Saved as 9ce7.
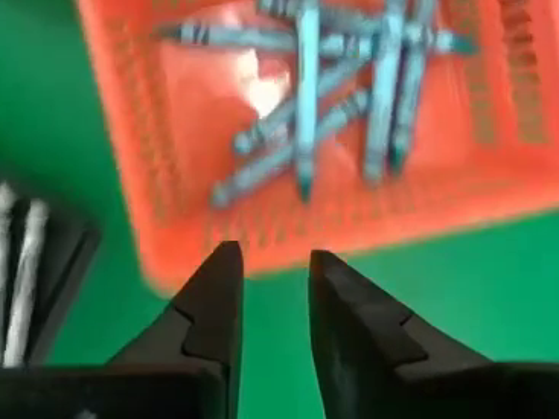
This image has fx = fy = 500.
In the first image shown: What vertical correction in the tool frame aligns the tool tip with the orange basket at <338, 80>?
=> 2.6 centimeters up
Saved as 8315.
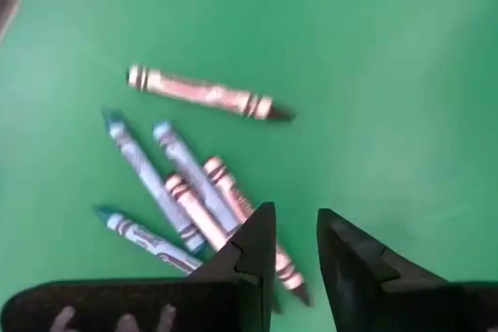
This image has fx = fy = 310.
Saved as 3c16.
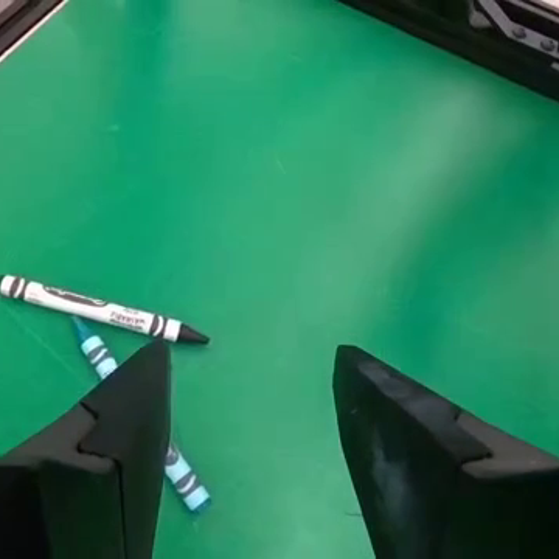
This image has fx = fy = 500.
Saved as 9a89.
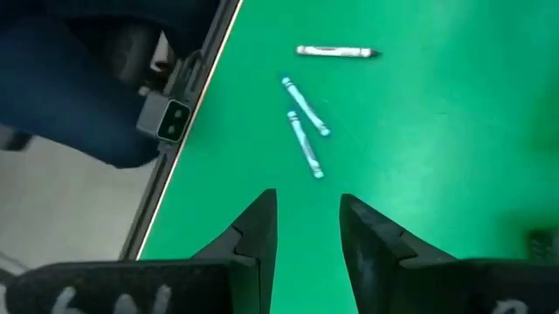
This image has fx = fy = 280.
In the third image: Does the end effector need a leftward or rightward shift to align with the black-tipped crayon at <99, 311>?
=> left
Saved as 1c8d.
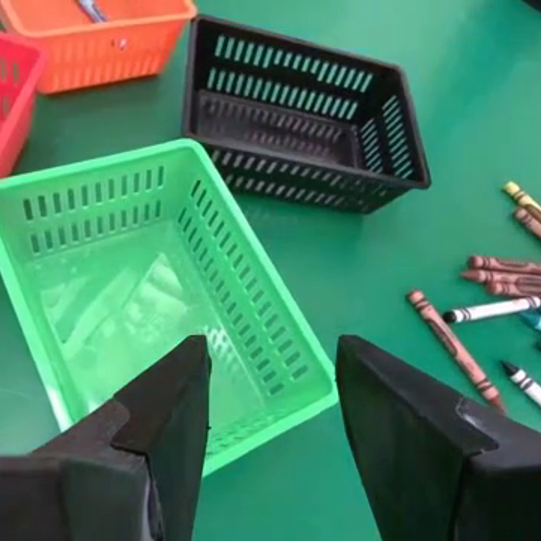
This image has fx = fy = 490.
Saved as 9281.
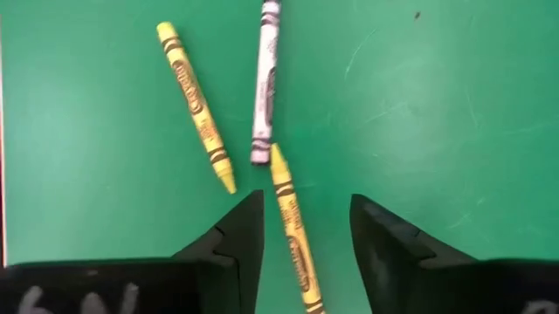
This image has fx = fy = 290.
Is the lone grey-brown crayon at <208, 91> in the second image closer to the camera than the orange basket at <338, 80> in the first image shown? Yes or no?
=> yes
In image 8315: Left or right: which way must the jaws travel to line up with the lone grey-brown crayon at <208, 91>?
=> left
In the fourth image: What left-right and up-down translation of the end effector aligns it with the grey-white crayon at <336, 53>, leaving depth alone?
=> 4.8 centimeters right, 5.5 centimeters up
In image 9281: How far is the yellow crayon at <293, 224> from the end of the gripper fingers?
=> about 2.8 centimeters
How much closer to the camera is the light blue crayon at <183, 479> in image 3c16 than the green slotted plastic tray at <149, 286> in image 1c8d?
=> 8.2 centimeters
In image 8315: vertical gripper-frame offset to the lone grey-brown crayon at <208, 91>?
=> 3.8 centimeters up
